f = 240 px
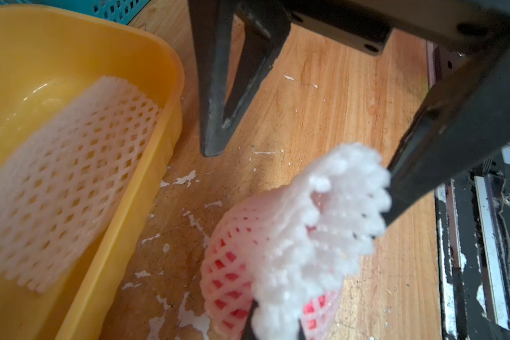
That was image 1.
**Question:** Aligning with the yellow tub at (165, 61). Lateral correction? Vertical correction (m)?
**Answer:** left: 0.092, up: 0.069

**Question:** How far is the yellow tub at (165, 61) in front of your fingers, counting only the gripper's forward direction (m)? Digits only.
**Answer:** 0.156

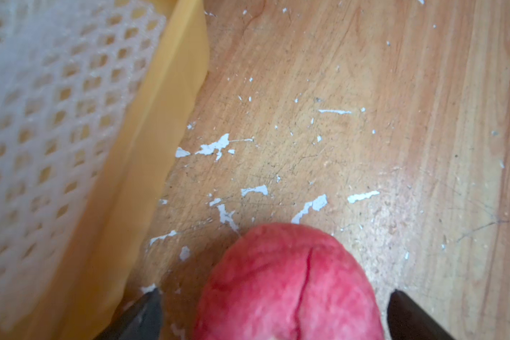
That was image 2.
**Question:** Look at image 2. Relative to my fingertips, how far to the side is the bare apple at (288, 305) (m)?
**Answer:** right: 0.004

